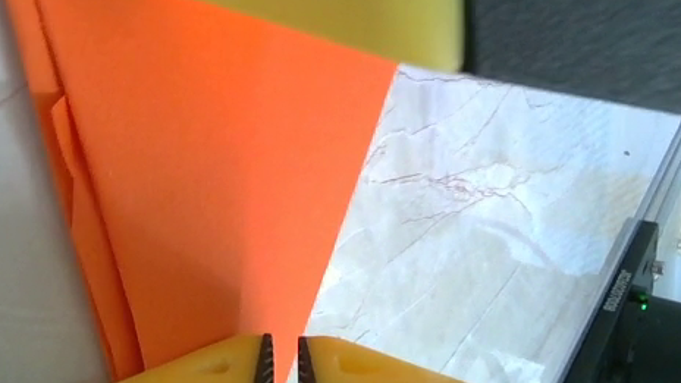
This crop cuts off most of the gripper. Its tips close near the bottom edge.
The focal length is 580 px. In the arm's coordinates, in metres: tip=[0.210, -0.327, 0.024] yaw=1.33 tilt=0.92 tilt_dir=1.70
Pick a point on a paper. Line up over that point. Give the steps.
Paper: at (215, 175)
Where the gripper would land: (245, 348)
Offset right in the image ≈ -0.008 m
Offset up in the image ≈ 0.031 m
Image right, in the arm's axes = (cos(yaw), sin(yaw)) = (cos(1.33), sin(1.33)) = (0.238, 0.971)
Image up, in the arm's axes = (-sin(yaw), cos(yaw)) = (-0.971, 0.238)
Move = offset right · image right + offset up · image up = -0.008 · (0.238, 0.971) + 0.031 · (-0.971, 0.238) = (-0.032, 0.000) m
Target = tip + move = (0.210, -0.327) + (-0.032, 0.000) = (0.178, -0.327) m
Distance to move = √((-0.032)² + 0.000²) = 0.032 m
Lined up already (within 0.02 m)? 0.032 ≥ 0.02, so no
